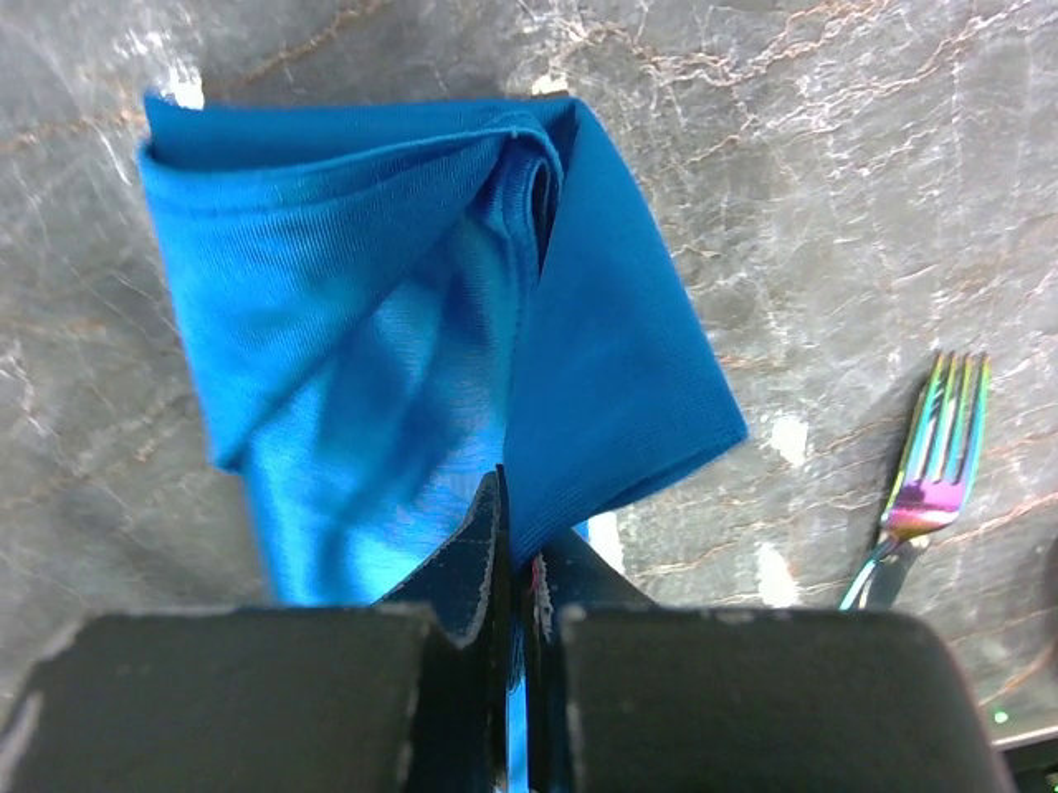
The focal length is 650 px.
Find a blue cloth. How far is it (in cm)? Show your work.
Location: (427, 296)
Edge pixels: (191, 368), (663, 246)
Span in the image = √((663 − 191)² + (368 − 246)²) = 488 px
Physical span ≈ 10.7 cm
Depth = focal length × physical span / span in the image = 650 × 10.7 / 488 = 14.3 cm
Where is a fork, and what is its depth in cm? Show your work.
Location: (943, 450)
Edge pixels: (896, 475), (965, 501)
Span in the image = √((965 − 896)² + (501 − 475)²) = 74 px
Physical span ≈ 2.1 cm
Depth = focal length × physical span / span in the image = 650 × 2.1 / 74 = 18.4 cm
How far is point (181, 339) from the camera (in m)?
0.147
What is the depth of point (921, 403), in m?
0.192
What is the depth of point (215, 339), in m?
0.142
